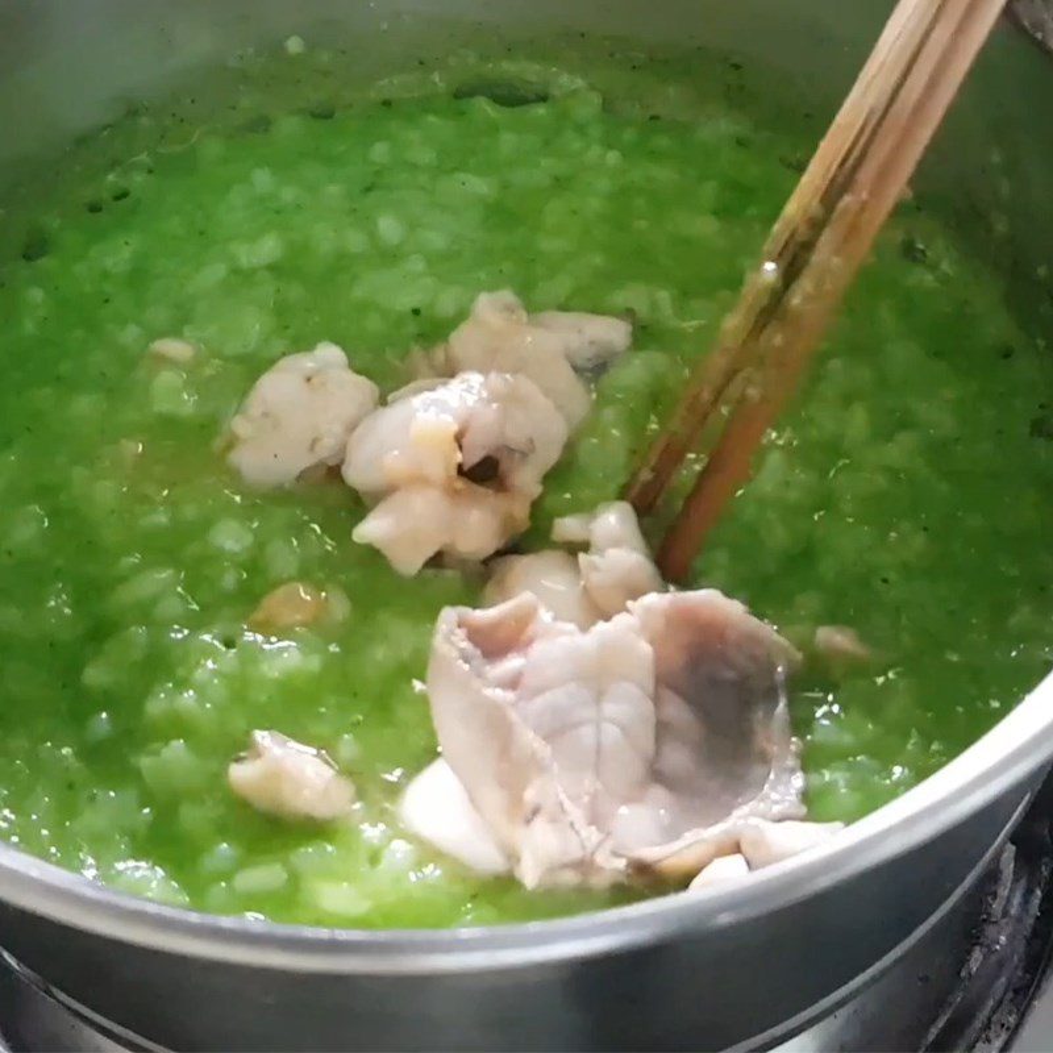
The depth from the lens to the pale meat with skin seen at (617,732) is 39 centimeters.
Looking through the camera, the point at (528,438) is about 44 centimeters away.
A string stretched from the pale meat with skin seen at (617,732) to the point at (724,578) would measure 5 centimeters.
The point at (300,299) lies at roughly 49 centimeters from the camera.
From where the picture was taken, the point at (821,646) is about 42 centimeters away.
